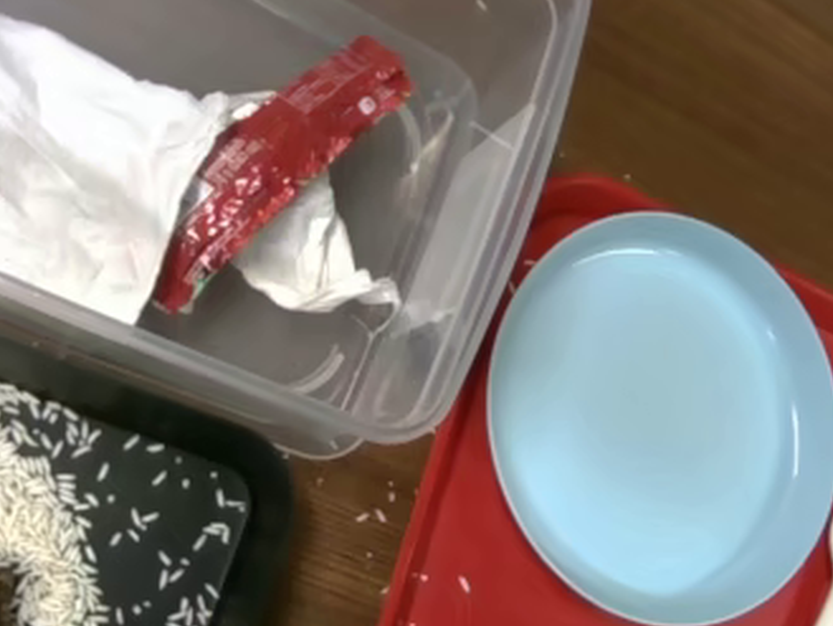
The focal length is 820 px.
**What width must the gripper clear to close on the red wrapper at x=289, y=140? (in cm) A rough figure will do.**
about 3 centimeters

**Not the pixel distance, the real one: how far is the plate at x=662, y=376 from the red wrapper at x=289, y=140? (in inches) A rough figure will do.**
about 8 inches

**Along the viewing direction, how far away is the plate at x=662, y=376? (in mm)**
about 382 millimeters

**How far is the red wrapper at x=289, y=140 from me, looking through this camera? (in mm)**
about 301 millimeters

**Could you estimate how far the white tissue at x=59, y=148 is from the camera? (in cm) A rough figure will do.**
about 29 centimeters

